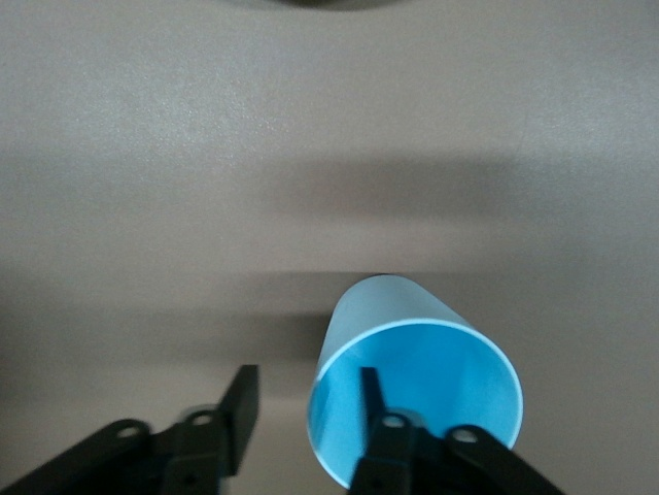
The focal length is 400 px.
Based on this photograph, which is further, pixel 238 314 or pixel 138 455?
pixel 238 314

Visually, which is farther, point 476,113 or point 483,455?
point 476,113

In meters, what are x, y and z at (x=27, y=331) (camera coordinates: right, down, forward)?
(-0.169, 0.044, 0.218)

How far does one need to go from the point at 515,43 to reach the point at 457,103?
0.122 ft

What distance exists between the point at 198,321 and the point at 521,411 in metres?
0.162

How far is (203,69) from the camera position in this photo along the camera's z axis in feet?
0.615

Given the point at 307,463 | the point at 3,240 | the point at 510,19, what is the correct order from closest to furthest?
the point at 510,19 < the point at 3,240 < the point at 307,463

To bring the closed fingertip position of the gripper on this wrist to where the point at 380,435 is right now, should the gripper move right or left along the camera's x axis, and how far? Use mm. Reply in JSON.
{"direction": "right", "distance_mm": 23}

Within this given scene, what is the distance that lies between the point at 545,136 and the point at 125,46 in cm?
20.7

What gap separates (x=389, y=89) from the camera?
0.191 metres

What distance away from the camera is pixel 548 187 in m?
0.204

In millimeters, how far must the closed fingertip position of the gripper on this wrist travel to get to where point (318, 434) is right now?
17

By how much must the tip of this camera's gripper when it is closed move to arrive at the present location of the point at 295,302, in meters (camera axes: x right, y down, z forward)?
(-0.010, -0.035, 0.053)

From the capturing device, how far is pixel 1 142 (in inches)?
7.63

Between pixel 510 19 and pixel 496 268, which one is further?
pixel 496 268

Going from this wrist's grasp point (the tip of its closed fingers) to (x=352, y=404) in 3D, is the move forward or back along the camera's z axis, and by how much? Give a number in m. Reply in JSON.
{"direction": "forward", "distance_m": 0.025}

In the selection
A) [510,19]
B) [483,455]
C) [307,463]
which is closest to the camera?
[483,455]

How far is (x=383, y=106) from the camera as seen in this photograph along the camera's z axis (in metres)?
0.193

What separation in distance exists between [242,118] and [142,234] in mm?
79

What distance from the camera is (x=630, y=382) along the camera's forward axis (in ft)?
0.762

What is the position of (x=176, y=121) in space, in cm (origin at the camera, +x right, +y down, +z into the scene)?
(-7.6, -6.3, 19.3)

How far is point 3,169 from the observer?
19.7 centimetres

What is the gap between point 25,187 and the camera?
199mm

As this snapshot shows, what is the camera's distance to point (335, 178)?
0.201m

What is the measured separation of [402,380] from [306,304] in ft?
0.215

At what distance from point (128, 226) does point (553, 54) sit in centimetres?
22.7

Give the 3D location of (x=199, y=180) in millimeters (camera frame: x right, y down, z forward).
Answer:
(-67, -36, 200)
